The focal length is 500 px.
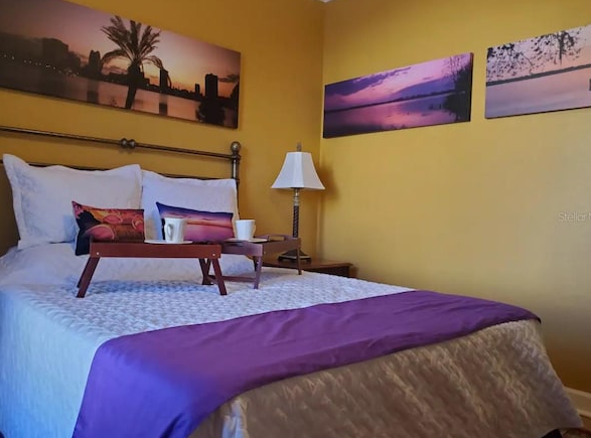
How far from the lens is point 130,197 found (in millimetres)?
2314

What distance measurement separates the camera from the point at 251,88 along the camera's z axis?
10.7ft

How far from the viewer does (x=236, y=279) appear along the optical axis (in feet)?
6.82

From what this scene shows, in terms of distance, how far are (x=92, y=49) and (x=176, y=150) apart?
2.23 ft

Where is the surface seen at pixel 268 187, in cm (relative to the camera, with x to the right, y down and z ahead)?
(-19, -21, 339)

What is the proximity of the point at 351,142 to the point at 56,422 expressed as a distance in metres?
2.66

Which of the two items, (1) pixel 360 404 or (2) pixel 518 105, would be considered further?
(2) pixel 518 105

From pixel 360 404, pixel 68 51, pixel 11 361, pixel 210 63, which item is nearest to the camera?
pixel 360 404

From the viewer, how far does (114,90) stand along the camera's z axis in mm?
2588

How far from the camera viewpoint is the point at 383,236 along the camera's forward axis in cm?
327

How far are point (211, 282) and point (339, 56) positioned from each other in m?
2.19

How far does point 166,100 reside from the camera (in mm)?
2802

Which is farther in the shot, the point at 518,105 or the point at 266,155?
the point at 266,155

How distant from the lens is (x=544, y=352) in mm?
1678

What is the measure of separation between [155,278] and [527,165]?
1937 mm

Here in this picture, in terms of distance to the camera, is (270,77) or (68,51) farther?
(270,77)

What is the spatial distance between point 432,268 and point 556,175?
86 cm

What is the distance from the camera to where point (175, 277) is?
2109 mm

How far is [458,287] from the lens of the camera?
9.46 feet

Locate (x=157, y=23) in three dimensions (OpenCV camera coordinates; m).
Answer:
(-0.77, -1.09, 2.75)

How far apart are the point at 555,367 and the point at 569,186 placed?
901 mm

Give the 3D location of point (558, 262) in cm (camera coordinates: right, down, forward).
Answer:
(131, 21, 249)

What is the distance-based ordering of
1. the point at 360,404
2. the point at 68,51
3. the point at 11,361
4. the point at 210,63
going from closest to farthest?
the point at 360,404
the point at 11,361
the point at 68,51
the point at 210,63
